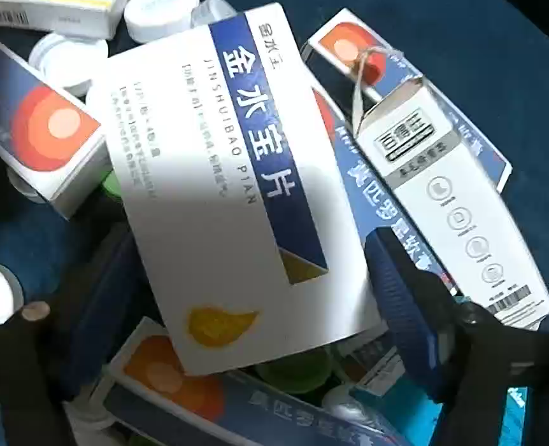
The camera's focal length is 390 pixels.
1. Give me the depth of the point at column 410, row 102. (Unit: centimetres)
Roughly 14.1 centimetres.
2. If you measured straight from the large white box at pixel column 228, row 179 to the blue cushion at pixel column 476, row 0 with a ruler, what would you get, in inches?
About 10.9 inches apart.
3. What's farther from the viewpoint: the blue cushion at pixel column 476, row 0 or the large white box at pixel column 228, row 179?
The blue cushion.
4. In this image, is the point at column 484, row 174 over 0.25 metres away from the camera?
no
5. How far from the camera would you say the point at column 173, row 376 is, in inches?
Somewhere near 4.5 inches.
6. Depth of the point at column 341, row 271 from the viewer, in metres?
0.108 metres.
